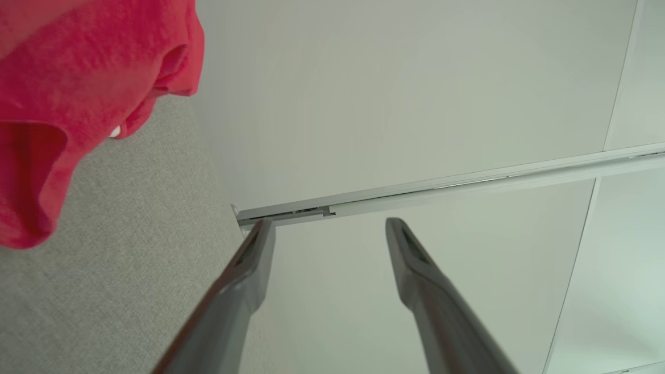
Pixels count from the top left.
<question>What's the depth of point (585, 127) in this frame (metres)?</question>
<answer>Approximately 0.724 m.</answer>
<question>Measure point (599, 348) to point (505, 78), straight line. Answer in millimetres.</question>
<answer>~1258 mm</answer>
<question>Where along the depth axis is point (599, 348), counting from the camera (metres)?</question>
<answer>The depth is 1.072 m.</answer>
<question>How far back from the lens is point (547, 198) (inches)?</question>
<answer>Looks like 31.6 in.</answer>
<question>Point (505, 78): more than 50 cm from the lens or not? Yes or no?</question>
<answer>yes</answer>
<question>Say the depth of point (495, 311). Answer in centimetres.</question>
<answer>The camera is 96.2 cm from point (495, 311).</answer>
